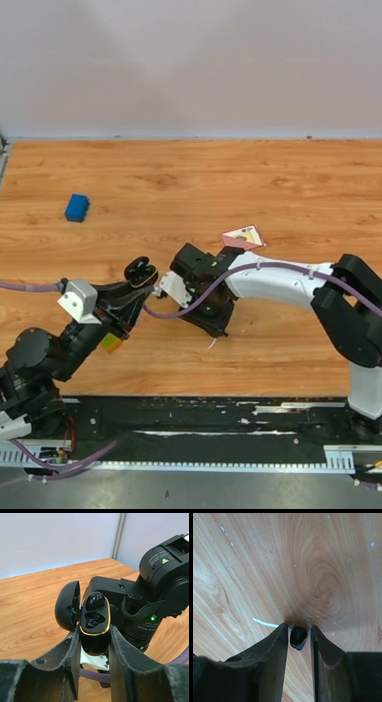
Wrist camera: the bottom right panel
Input: I'm curious how wide the earbud at pixel (298, 636) is. [mm] Digits only.
Output: 16
Input: Need to know the nearer one: the earbud at pixel (298, 636) or the table at pixel (345, 564).
Output: table
